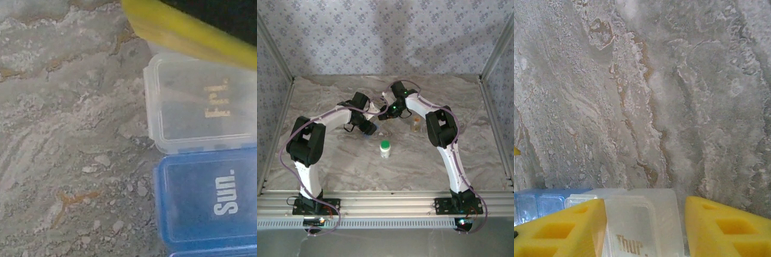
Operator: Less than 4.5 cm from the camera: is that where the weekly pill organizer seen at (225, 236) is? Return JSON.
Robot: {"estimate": false}
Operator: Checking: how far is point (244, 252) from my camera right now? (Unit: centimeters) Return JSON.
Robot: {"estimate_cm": 9.2}
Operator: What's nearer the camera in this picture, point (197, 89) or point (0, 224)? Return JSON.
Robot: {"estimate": "point (197, 89)"}
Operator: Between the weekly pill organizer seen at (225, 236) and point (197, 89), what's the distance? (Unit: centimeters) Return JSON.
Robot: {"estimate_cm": 4.4}
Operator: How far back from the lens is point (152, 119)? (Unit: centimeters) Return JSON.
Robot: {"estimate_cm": 10.2}
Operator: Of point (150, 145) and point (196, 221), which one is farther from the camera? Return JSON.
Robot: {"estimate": "point (150, 145)"}
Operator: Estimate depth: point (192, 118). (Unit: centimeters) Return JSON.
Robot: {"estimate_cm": 9.9}
